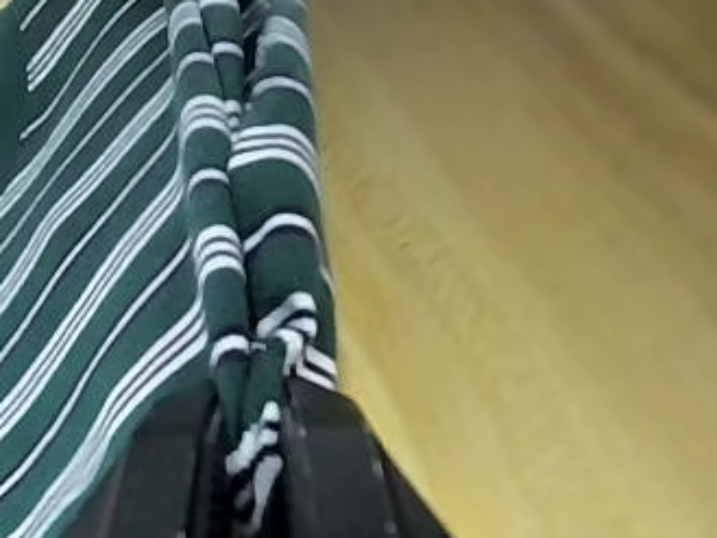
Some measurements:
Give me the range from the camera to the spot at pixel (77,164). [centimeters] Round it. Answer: 18 centimeters
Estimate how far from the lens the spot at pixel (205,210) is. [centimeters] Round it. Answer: 11 centimeters
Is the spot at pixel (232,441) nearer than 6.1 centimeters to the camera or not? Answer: No
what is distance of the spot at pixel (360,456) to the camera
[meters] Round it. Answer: 0.07 meters
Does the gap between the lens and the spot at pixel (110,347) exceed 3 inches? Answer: Yes
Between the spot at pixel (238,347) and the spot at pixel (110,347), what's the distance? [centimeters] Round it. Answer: 6 centimeters
